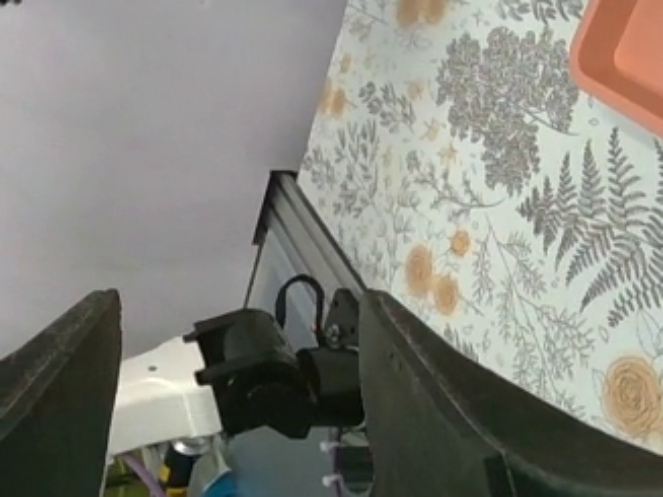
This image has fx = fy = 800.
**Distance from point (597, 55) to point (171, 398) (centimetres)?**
35.0 cm

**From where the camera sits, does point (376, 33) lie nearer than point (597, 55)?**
No

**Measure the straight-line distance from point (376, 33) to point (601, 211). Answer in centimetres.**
31.9 cm

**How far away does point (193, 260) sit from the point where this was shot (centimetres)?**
90.6 cm

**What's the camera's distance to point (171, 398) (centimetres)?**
55.7 cm

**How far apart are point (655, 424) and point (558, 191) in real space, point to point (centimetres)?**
14.0 cm

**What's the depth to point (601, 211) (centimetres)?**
44.7 cm

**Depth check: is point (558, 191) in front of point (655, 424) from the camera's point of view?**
No

